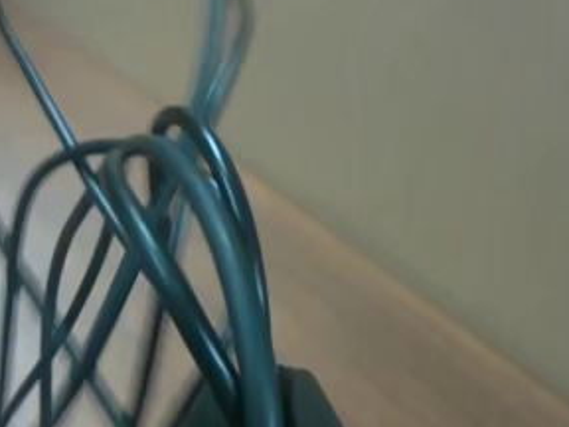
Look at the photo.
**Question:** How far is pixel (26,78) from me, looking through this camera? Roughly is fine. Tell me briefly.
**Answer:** 79 cm, roughly.

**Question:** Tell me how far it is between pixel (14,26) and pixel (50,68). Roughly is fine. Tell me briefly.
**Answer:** Somewhere around 12 cm.

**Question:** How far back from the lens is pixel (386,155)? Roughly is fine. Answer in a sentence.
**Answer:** The camera is 67 cm from pixel (386,155).

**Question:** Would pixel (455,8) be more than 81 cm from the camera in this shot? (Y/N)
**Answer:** N.

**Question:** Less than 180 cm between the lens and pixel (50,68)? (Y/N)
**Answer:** Y.

